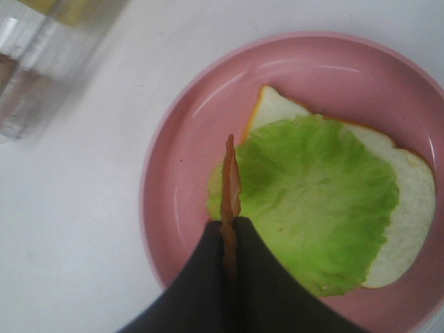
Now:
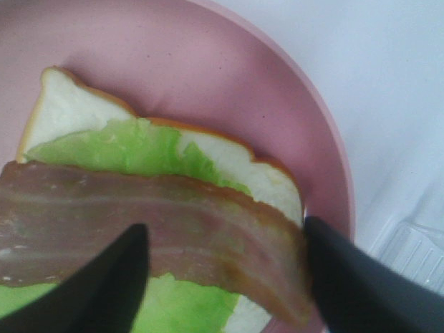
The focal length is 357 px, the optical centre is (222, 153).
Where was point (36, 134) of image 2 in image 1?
[256, 121]
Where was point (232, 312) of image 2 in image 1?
[375, 257]
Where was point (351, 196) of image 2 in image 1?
out of view
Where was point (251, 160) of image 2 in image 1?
[394, 147]
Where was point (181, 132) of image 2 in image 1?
[342, 124]
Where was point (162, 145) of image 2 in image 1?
[330, 131]
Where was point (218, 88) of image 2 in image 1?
[367, 97]
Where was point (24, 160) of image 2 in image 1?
[249, 135]
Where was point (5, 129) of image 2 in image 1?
[233, 122]
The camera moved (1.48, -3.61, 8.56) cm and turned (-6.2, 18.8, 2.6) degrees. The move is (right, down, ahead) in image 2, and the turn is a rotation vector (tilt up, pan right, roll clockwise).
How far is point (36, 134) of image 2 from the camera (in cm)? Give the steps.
Same point in image 1: (256, 121)
Lens distortion: small
Corrected for the turn = (256, 121) rotated by (6.2, -18.8, -2.6) degrees = (134, 81)
Parallax in x = 134 - 36 = 98 px
Pixels from centre = 134 - 222 = -88 px
Depth = (focal length * move right - pixels from centre * move ahead) / parallax = (357 * 1.48 - (-88) * 8.56) / 98 = (528.36 - (-753.28)) / 98 = 1281.64 / 98 = 13.1 cm
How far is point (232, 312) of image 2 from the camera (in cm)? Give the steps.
Same point in image 1: (375, 257)
Lens distortion: small
Corrected for the turn = (375, 257) rotated by (6.2, -18.8, -2.6) degrees = (251, 206)
Parallax in y = 206 - 312 = -106 px
Pixels from centre = 206 - 153 = 53 px
Depth = (focal length * move down - pixels from centre * move ahead) / parallax = (357 * (-3.61) - 53 * 8.56) / (-106) = (-1288.77 - 453.68) / (-106) = -1742.45 / (-106) = 16.4 cm
